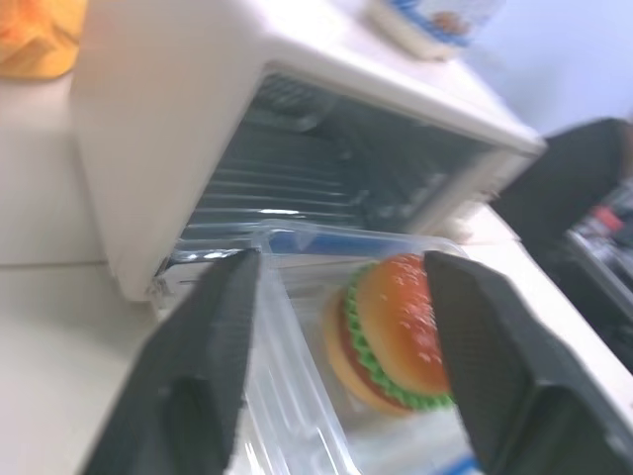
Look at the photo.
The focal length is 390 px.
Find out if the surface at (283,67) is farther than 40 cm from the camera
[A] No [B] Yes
[A]

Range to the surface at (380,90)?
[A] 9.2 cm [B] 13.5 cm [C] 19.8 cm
[C]

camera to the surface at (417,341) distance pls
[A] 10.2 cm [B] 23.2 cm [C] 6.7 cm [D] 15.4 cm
[B]

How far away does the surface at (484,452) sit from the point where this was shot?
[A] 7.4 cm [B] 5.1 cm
[A]

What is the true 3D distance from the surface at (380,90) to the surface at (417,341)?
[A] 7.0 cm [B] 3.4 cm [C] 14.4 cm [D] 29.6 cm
[C]

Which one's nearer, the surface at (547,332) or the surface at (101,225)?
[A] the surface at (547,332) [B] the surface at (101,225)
[A]

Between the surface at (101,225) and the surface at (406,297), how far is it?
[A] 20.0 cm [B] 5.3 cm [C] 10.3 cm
[A]

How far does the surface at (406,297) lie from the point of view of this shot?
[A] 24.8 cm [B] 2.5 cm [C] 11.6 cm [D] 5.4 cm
[A]

